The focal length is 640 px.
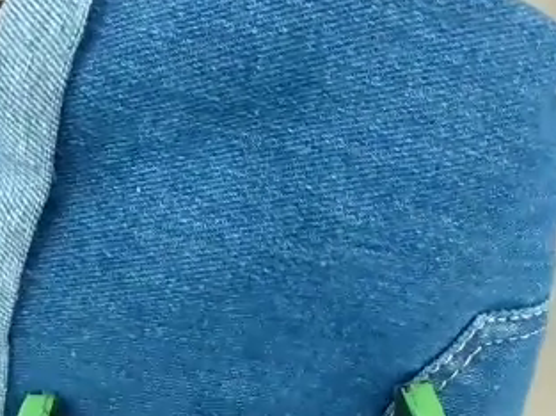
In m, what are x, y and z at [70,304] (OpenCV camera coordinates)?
(-0.042, 0.020, 0.125)

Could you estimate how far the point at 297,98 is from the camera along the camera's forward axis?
11.5 cm

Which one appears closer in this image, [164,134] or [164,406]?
[164,134]

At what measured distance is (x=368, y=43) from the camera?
0.112 m

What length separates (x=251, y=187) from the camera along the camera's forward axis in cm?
12.0

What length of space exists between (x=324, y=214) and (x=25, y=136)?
0.190 ft

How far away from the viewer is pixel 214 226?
121 mm

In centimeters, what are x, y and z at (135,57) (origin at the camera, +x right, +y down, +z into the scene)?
(-2.5, -2.6, 10.9)

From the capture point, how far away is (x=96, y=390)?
13.4 centimetres

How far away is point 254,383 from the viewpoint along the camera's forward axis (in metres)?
0.135

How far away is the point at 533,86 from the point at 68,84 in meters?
0.089

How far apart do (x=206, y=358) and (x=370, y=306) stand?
3.6 centimetres

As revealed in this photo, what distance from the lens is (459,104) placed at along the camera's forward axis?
0.387 feet

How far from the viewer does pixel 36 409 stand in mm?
128

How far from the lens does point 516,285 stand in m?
0.131

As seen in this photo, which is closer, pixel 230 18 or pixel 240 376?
pixel 230 18

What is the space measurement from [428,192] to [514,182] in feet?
0.063

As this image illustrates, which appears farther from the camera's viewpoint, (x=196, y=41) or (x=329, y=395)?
(x=329, y=395)

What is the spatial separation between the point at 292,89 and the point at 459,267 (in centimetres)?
4.9

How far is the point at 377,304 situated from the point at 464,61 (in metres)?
0.050

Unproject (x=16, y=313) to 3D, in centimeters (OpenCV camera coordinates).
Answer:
(-5.4, 2.2, 12.6)
